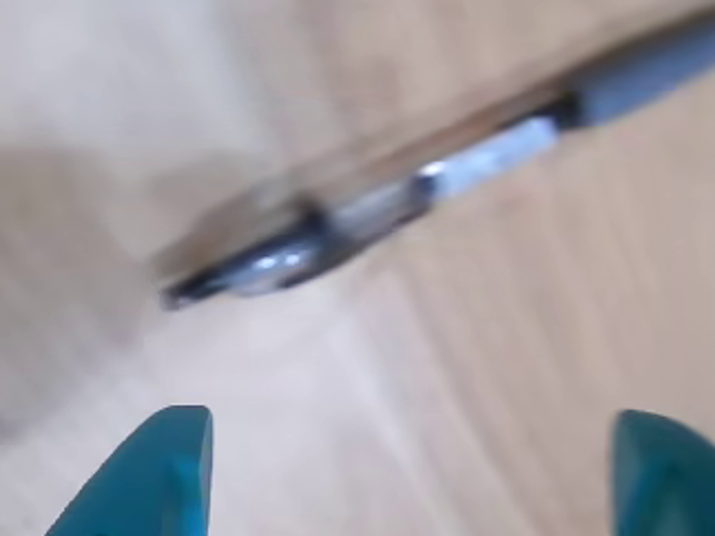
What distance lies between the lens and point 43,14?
14.0cm

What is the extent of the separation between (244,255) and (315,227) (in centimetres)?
2.0

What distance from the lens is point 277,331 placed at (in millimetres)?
206

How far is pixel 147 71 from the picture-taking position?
15.8 centimetres

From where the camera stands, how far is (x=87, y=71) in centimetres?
15.0

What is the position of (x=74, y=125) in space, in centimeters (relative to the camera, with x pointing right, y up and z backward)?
(-5.9, 3.0, -15.3)

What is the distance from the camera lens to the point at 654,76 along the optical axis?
0.775ft

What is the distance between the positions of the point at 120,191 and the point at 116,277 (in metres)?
0.021

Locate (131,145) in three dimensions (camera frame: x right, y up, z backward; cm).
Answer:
(-4.9, 2.7, -16.2)

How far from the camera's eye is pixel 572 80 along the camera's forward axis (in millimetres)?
227

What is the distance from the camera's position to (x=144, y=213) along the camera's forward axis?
0.560 ft

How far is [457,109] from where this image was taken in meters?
0.211
